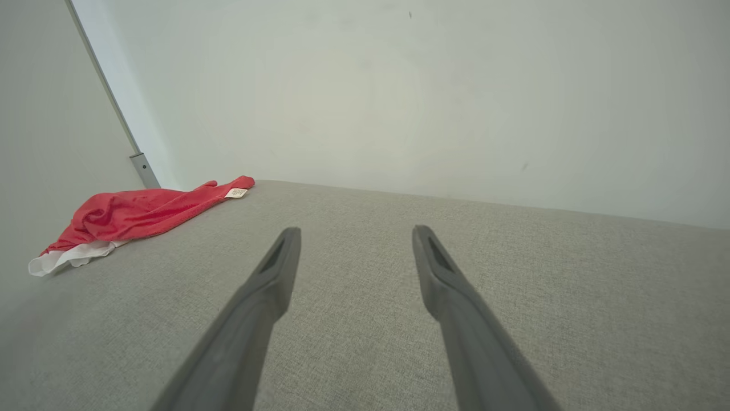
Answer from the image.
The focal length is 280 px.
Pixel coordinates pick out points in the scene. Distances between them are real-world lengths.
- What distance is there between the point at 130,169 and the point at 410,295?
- 1.117 meters
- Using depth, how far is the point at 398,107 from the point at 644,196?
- 0.408 meters
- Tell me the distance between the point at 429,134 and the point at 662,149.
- 0.330 meters
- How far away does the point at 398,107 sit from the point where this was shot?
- 0.513 meters
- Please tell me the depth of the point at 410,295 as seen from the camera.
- 0.222 meters
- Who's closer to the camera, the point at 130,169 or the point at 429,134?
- the point at 429,134
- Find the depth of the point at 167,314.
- 0.247 meters
